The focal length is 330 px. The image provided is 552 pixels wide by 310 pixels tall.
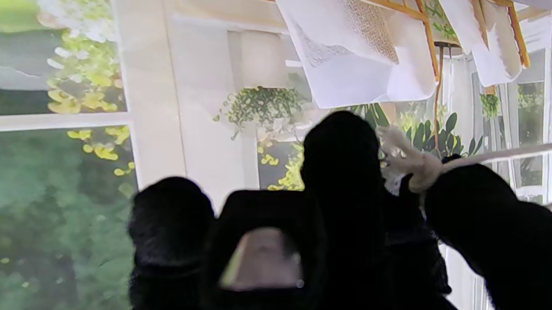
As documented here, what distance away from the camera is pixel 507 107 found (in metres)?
0.837

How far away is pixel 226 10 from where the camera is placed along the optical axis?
405mm

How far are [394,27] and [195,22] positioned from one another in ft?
1.097

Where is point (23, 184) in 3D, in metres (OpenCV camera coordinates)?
(-0.210, 0.026, 0.309)

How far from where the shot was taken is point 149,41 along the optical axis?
14.29 inches

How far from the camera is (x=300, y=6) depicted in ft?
1.483

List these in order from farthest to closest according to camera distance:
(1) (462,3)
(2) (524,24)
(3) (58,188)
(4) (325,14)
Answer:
(2) (524,24), (1) (462,3), (4) (325,14), (3) (58,188)

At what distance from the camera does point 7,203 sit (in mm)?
303

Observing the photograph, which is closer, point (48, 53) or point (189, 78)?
point (48, 53)

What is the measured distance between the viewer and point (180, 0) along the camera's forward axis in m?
0.381

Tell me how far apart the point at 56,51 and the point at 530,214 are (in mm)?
374

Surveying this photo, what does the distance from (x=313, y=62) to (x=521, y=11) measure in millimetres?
886

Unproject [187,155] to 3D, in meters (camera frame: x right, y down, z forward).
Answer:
(-0.094, 0.002, 0.379)

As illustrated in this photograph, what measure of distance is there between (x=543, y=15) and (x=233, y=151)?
3.618 ft

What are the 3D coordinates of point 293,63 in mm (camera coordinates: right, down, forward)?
(25, -121, 447)

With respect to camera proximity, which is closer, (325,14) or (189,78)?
(189,78)

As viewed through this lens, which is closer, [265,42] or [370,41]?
[265,42]

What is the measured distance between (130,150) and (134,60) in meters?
0.089

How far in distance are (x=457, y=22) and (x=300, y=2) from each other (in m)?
0.410

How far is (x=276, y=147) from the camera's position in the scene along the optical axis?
1.437 ft

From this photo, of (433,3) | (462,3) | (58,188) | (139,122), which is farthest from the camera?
(462,3)

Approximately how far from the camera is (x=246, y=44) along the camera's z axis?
0.416 metres

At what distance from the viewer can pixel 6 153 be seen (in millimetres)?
305
